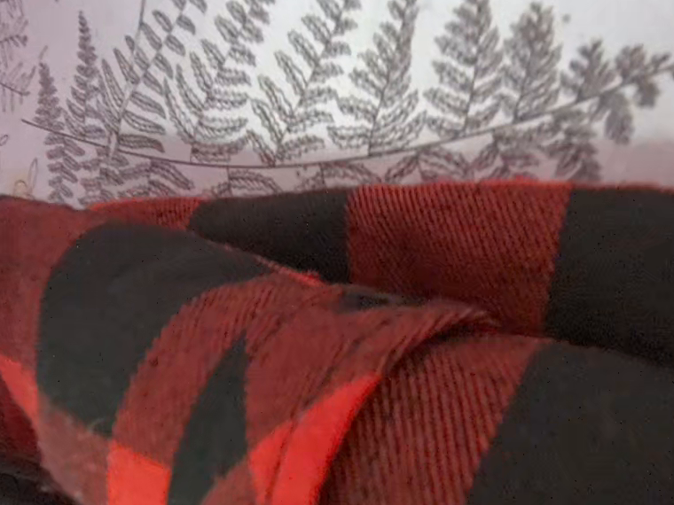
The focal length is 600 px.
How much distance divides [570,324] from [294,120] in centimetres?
7.0

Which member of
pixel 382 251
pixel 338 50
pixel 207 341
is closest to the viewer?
pixel 207 341

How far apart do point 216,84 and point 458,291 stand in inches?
2.98

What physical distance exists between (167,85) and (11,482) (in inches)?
3.44

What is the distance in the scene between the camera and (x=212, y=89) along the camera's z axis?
0.141 metres

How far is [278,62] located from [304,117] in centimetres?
1.3

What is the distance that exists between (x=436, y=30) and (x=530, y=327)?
2.12 inches

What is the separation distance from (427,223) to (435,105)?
0.082 feet

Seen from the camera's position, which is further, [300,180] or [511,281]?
[300,180]

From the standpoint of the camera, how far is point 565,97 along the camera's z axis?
99 millimetres

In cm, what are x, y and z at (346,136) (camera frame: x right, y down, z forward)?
(0.2, -2.0, 12.2)

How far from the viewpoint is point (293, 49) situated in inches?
5.08

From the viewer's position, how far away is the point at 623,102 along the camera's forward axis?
0.309ft

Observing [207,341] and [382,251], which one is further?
[382,251]

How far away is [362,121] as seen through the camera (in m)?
0.120

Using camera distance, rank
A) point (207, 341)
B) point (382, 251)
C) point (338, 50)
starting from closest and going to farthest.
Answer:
point (207, 341)
point (382, 251)
point (338, 50)

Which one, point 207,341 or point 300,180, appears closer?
point 207,341

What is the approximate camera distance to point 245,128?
136mm

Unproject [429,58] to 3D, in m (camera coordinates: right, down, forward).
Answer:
(0.017, -0.032, 0.112)

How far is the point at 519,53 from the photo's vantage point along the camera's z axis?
0.340 feet

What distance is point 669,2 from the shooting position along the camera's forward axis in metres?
0.092

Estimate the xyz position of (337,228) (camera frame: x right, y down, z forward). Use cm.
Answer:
(0.0, -0.3, 10.6)

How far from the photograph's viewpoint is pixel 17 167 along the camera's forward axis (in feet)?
0.593
